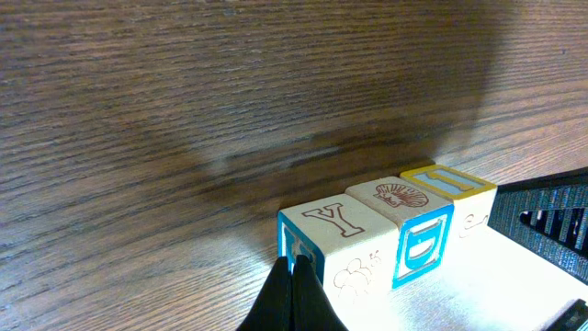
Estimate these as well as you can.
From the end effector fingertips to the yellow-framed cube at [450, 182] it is 0.080 meters.
